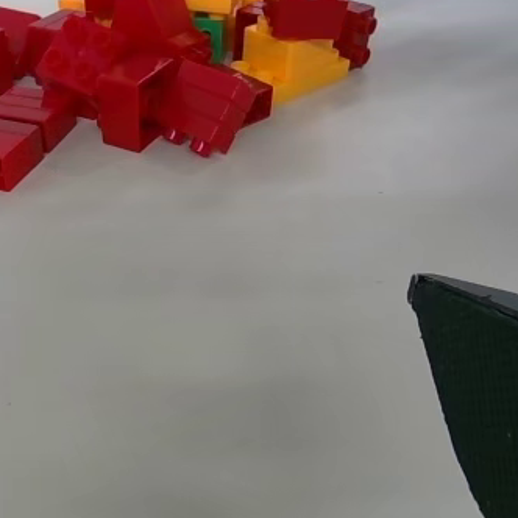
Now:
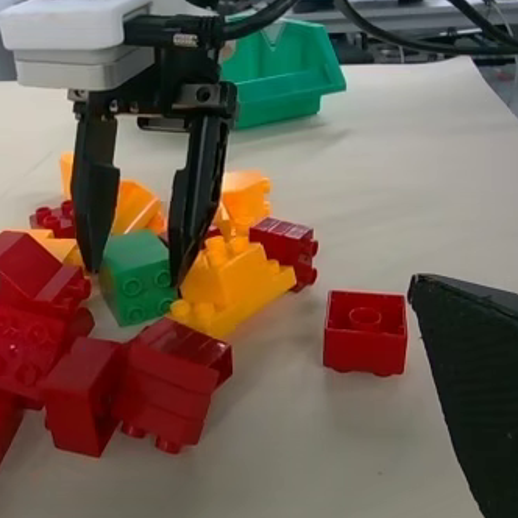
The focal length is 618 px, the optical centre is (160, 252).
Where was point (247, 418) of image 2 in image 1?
[282, 159]
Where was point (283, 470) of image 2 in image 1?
[306, 199]
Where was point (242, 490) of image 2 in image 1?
[265, 207]
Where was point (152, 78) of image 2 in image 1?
out of view
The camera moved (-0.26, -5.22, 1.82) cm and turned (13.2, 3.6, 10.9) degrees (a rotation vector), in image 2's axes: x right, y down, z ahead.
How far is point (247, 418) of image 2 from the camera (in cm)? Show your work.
Same point in image 1: (282, 159)
Lens distortion: small
Corrected for the turn = (282, 159) rotated by (-13.2, -3.6, -10.9) degrees = (235, 284)
Disparity in y = 284 - 418 = -134 px
Pixels from centre = 284 - 252 = 32 px
Depth = (focal length × move down - pixels from centre × move ahead) / disparity = (618 × (-5.22) - 32 × 1.82) / (-134) = (-3225.96 - 58.24) / (-134) = -3284.2 / (-134) = 24.5 cm
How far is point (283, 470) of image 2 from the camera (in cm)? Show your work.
Same point in image 1: (306, 199)
Lens distortion: small
Corrected for the turn = (306, 199) rotated by (-13.2, -3.6, -10.9) degrees = (267, 318)
Disparity in y = 318 - 470 = -152 px
Pixels from centre = 318 - 252 = 66 px
Depth = (focal length × move down - pixels from centre × move ahead) / disparity = (618 × (-5.22) - 66 × 1.82) / (-152) = (-3225.96 - 120.12) / (-152) = -3346.08 / (-152) = 22.0 cm
